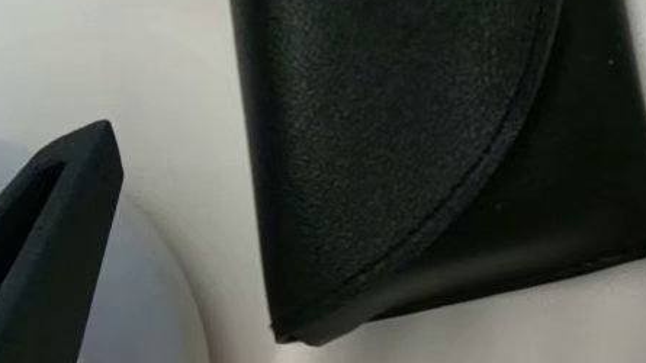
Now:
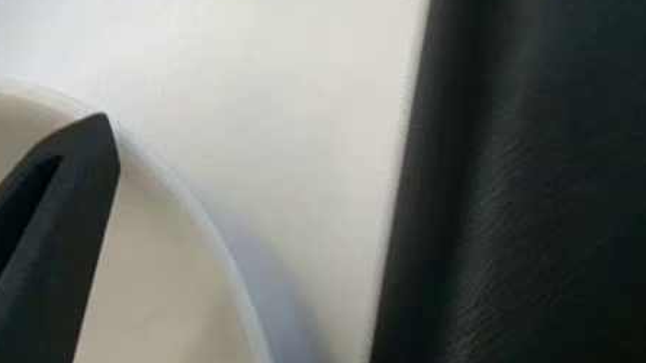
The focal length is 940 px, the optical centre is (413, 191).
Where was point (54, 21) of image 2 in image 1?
out of view
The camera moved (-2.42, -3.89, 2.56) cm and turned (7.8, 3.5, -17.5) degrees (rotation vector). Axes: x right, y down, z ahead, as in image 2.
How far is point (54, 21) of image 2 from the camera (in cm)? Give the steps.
Match in image 1: out of view, so can't triangulate
Estimated depth ≈ 20.9 cm
